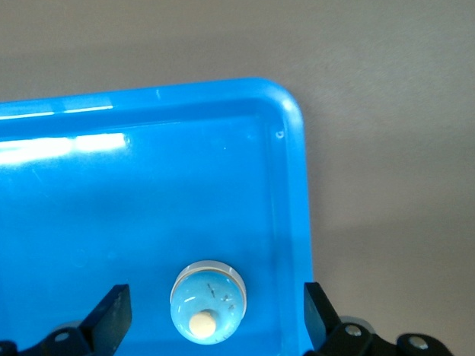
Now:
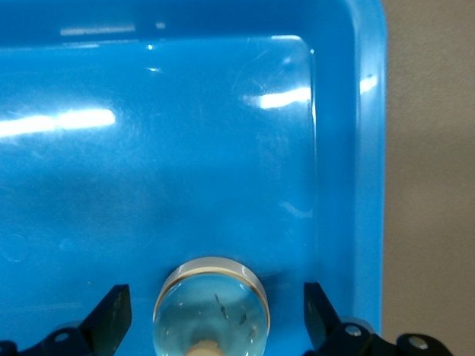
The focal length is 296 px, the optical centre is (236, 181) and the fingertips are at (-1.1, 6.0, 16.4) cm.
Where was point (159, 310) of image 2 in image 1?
[174, 296]
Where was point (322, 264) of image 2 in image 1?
[277, 254]
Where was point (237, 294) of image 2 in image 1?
[222, 283]
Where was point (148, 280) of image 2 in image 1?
[166, 277]
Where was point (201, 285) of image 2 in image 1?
[199, 278]
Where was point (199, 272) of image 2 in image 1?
[198, 270]
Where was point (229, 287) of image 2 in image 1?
[217, 279]
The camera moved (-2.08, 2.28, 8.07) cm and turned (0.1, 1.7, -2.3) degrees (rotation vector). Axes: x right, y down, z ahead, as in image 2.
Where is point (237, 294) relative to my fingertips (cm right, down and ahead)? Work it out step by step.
Same point in image 1: (222, 283)
Lens distortion: small
With the camera's turn undone = (222, 283) rotated by (-0.1, -1.7, 2.3) degrees = (209, 283)
Parallax in x = 209 - 237 = -28 px
Pixels from centre = 209 - 236 = -27 px
Depth = (focal length * move right - pixels from centre * move ahead) / parallax = (296 * (-2.08) - (-27) * 8.07) / (-28) = (-615.68 - (-217.89)) / (-28) = -397.79 / (-28) = 14.2 cm
Right of the camera = (x - centre x) * depth / focal length = (237 - 236) * 14.2 / 296 = 0.0 cm
Down from the camera = (y - centre y) * depth / focal length = (294 - 181) * 14.2 / 296 = 5.4 cm
Offset = (right, down, depth) - fingertips = (0.0, 5.4, 14.2) - (-1.1, 6.0, 16.4) = (1.1, -0.6, -2.2) cm
Is that point where the fingertips would close? yes
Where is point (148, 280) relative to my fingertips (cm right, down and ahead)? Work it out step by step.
Same point in image 1: (166, 277)
Lens distortion: small
With the camera's turn undone = (166, 277) rotated by (-0.1, -1.7, 2.3) degrees = (153, 275)
Parallax in x = 153 - 148 = 5 px, too small to triangulate
Depth ≈ 16.9 cm
Right of the camera = (x - centre x) * depth / focal length = (148 - 236) * 16.9 / 296 = -5.0 cm
Down from the camera = (y - centre y) * depth / focal length = (280 - 181) * 16.9 / 296 = 5.7 cm
Offset = (right, down, depth) - fingertips = (-5.0, 5.7, 16.9) - (-1.1, 6.0, 16.4) = (-3.9, -0.3, 0.5) cm
Is that point where the fingertips would close? maybe
